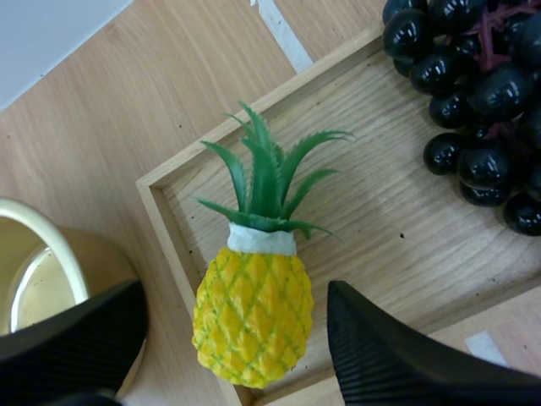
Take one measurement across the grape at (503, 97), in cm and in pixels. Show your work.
Physical size ≈ 2.0 cm
Opposite edges: (487, 74), (516, 115)
Apparent size = √((516 - 487)² + (115 - 74)²) = 50 px
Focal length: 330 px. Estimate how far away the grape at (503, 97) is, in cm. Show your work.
Depth = focal length × physical size / apparent size = 330 × 2.0 / 50 = 13.2 cm
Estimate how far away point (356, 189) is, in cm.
18.5
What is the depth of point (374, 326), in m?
0.080
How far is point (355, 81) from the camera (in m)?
0.191
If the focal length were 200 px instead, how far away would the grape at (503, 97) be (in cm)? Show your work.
Depth = focal length × physical size / apparent size = 200 × 2.0 / 50 = 8.0 cm
